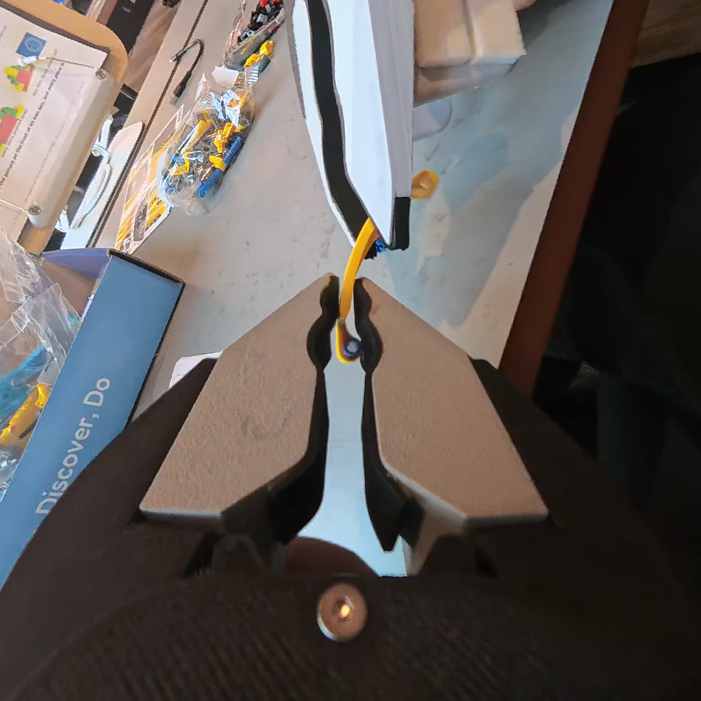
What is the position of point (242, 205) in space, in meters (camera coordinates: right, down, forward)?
(-0.079, -0.107, 0.296)

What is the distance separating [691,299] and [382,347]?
194 millimetres

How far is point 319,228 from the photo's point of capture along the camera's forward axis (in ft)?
0.743

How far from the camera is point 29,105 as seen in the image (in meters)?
0.479

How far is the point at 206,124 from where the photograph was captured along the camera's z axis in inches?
13.55

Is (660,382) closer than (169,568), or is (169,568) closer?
(169,568)

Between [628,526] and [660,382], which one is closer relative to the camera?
[628,526]

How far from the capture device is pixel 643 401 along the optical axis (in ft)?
0.934

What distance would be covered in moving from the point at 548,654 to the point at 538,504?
0.022 m

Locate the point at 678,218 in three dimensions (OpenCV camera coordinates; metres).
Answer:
(0.166, -0.068, 0.209)

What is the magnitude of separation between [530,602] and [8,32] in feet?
2.417

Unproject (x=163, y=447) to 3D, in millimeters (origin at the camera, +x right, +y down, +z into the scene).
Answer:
(-33, 17, 76)

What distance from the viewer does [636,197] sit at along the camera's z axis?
229 mm

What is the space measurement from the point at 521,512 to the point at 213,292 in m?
0.258

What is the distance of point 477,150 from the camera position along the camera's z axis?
16.9 cm

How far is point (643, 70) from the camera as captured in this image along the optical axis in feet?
2.498

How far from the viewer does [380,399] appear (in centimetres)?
8.6

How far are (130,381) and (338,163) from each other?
0.773 ft

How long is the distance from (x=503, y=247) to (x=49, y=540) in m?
0.147

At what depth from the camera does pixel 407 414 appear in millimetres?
83
